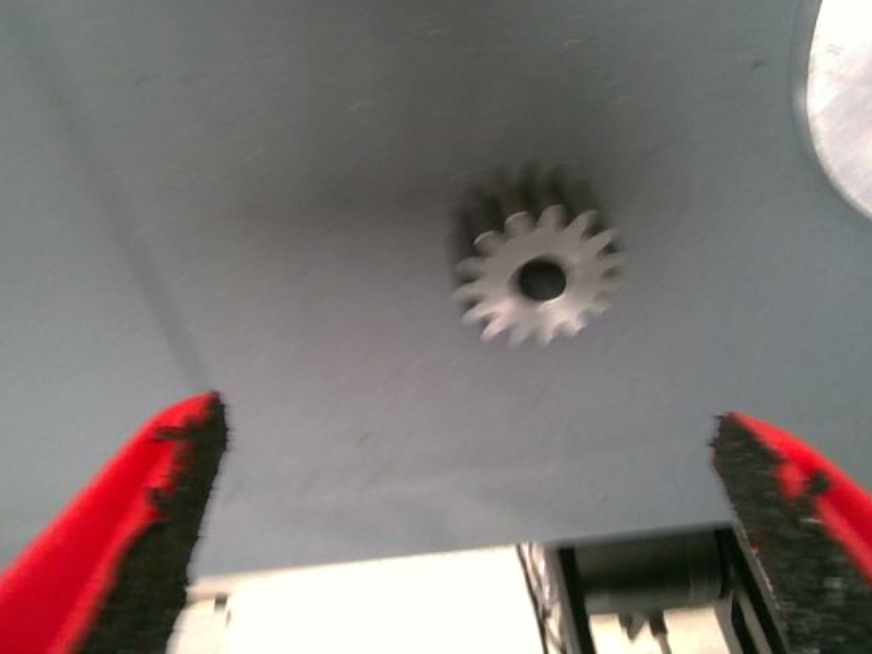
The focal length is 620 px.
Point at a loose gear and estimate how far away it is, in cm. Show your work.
Position in the image: (537, 277)
Opposite edges: (474, 251), (614, 288)
Size in pixels = √((614 − 474)² + (288 − 251)²) = 145 px
Physical size ≈ 3.7 cm
Distance = focal length × physical size ÷ size in pixels = 620 × 3.7 ÷ 145 = 15.8 cm
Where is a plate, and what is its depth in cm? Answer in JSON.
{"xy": [869, 81], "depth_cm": 14.4}
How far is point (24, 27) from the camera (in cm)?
13.3
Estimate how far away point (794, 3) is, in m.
0.138
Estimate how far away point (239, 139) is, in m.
0.151
